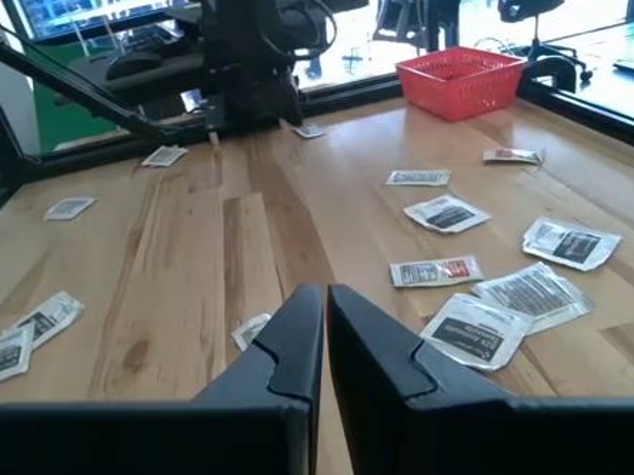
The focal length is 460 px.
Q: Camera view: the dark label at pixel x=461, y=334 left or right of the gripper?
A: Right.
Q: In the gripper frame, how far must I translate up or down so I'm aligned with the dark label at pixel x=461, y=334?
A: Down by 108 mm.
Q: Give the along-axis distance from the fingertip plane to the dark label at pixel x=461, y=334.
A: 146 mm.
